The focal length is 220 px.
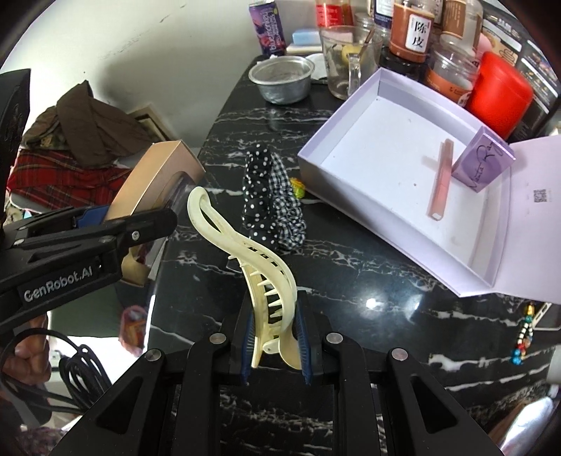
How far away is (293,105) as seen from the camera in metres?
0.285

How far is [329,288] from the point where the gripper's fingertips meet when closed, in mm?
87

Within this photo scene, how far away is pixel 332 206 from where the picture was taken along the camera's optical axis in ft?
0.730

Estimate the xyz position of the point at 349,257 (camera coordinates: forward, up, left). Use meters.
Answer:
(0.205, -0.018, -0.072)

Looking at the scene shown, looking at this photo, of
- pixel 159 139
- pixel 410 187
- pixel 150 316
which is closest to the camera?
pixel 410 187

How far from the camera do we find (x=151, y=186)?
0.380ft

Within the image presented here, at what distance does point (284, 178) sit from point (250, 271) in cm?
12.1

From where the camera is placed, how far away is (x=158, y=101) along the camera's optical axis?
0.561 meters

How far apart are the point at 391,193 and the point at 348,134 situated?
96 mm

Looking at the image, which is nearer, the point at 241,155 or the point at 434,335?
the point at 434,335

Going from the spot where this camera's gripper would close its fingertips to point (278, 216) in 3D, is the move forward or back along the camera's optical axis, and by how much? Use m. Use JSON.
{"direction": "forward", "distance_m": 0.061}

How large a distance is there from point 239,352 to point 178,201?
0.105 metres

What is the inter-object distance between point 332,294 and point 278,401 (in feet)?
0.408

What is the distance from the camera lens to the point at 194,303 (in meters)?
0.222

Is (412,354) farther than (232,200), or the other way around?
(232,200)

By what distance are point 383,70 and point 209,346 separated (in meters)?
0.361

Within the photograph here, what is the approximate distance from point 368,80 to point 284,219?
219 millimetres

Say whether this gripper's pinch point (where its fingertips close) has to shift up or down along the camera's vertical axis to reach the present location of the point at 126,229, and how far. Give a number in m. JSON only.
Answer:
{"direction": "up", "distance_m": 0.042}

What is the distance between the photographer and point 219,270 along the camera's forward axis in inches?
8.97

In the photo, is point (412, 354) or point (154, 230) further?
point (412, 354)

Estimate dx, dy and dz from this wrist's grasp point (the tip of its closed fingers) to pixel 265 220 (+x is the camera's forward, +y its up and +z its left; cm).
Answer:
(5.7, 5.2, 1.0)

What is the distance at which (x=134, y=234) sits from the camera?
0.097 metres

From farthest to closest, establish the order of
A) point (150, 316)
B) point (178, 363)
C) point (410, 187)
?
1. point (150, 316)
2. point (410, 187)
3. point (178, 363)

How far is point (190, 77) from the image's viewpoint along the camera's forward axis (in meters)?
0.465

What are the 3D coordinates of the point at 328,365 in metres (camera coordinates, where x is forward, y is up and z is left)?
(0.068, -0.046, -0.019)

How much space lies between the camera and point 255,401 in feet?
0.582

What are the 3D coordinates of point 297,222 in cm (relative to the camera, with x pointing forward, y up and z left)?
(20.0, 1.5, -1.9)
